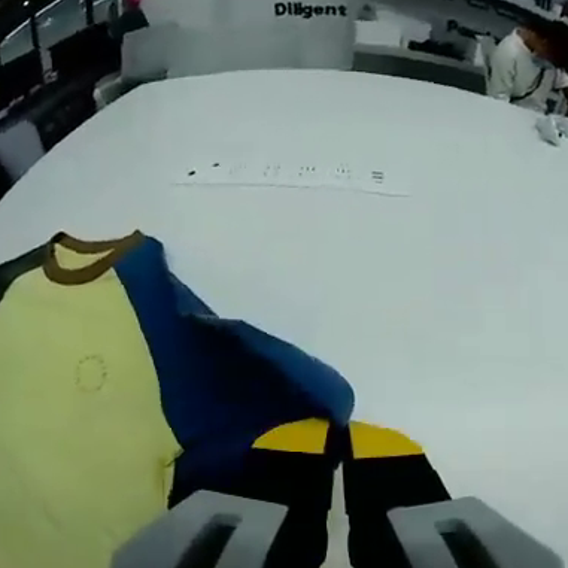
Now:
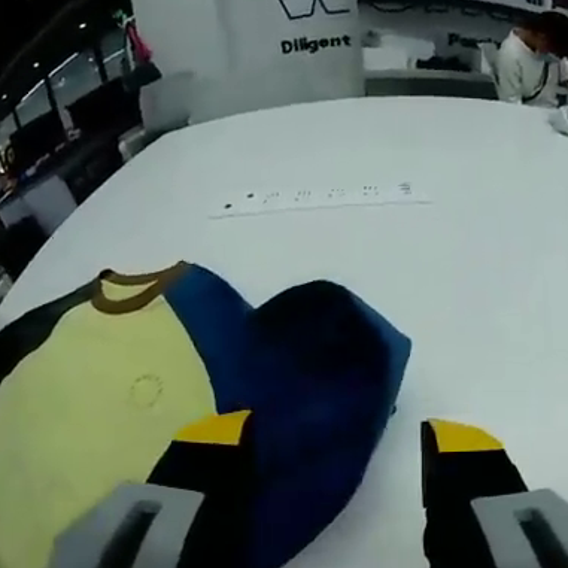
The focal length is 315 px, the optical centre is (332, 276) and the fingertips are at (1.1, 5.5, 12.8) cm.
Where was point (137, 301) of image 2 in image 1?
[89, 273]
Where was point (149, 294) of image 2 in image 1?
[101, 266]
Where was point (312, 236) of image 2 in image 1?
[276, 215]
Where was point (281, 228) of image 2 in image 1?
[244, 203]
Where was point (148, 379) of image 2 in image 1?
[93, 360]
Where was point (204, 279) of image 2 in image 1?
[157, 255]
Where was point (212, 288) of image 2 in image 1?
[163, 267]
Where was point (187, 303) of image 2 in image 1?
[137, 280]
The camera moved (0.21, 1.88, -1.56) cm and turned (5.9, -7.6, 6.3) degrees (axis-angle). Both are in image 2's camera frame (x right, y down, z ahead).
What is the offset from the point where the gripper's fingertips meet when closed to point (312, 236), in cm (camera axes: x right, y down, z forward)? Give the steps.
Same point in image 1: (276, 215)
Lens distortion: small
Corrected for the turn = (276, 215) rotated by (-5.9, 7.6, -6.3) degrees = (314, 253)
Shift in y = 253 - 236 = 17 px
Pixels from centre = 253 - 276 = -23 px
Depth = (focal length · move down - pixels from centre · move ahead) / shift = (315 · 1.88 - (-23) · (-1.56)) / 17 = (592.2 - 35.88) / 17 = 556.32 / 17 = 32.7 cm
Right of the camera = (x - centre x) · depth / focal length = (312 - 332) · 32.7 / 315 = -2.1 cm
Down from the camera = (y - centre y) · depth / focal length = (236 - 276) · 32.7 / 315 = -4.2 cm
Offset = (right, down, depth) - fingertips = (-2.1, -4.2, 32.7) - (1.1, 5.5, 12.8) = (-3.2, -9.7, 19.9) cm
Between the fingers? no
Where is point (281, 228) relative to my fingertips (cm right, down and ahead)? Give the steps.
Same point in image 1: (244, 203)
Lens distortion: too large to triangulate
Depth by eye ≈ 33.9 cm
Right of the camera = (x - centre x) · depth / focal length = (281 - 332) · 33.9 / 315 = -5.5 cm
Down from the camera = (y - centre y) · depth / focal length = (228 - 276) · 33.9 / 315 = -5.2 cm
Offset = (right, down, depth) - fingertips = (-5.5, -5.2, 33.9) - (1.1, 5.5, 12.8) = (-6.6, -10.7, 21.1) cm
Between the fingers? no
